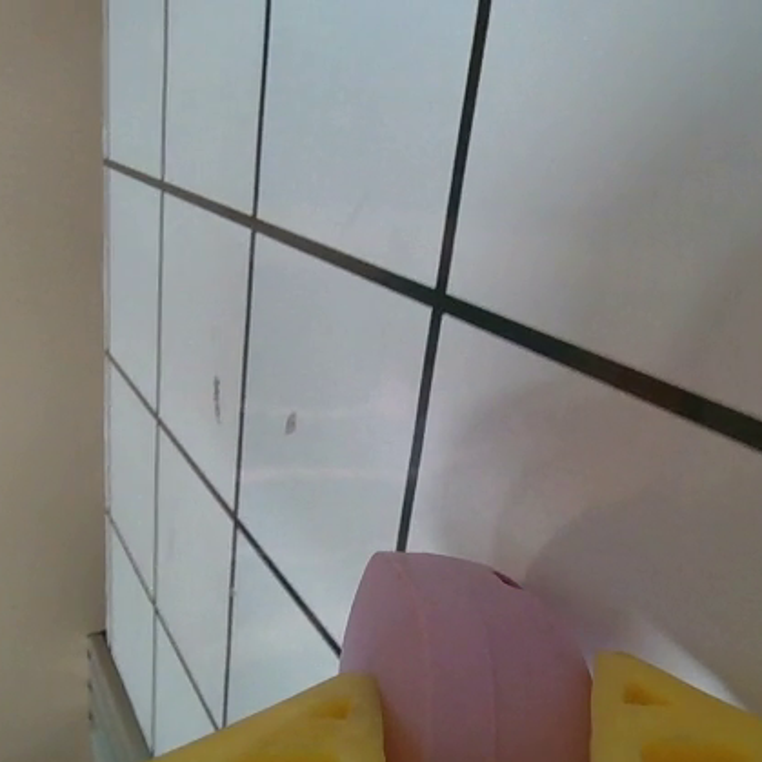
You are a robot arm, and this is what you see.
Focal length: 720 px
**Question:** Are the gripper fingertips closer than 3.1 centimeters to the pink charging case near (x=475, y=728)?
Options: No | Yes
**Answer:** Yes

